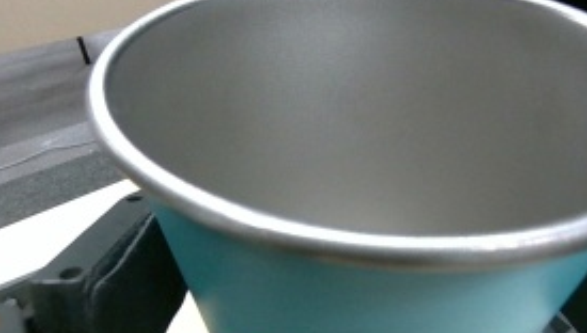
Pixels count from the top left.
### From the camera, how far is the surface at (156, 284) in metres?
0.08

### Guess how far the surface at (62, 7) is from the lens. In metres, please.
1.32

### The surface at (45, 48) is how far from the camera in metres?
2.11

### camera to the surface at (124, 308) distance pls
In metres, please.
0.07

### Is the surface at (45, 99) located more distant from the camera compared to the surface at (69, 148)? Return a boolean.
true

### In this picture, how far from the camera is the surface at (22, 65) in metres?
1.99

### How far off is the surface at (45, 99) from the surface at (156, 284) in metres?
1.92

